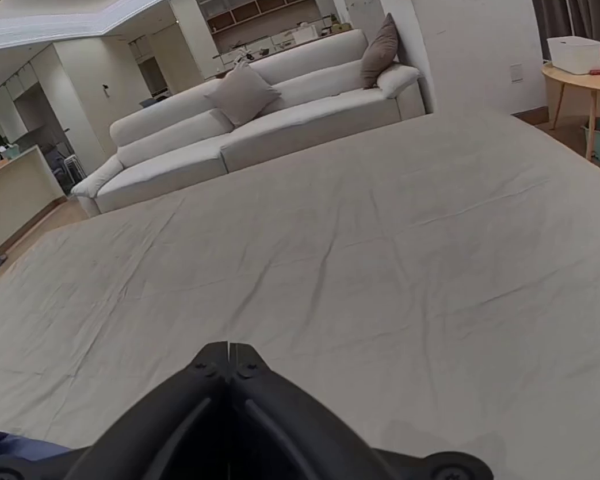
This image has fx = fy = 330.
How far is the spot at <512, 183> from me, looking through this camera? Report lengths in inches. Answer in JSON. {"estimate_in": 22.3}
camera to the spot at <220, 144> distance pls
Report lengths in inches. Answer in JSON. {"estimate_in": 83.3}
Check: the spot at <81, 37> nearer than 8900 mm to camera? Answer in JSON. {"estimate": true}
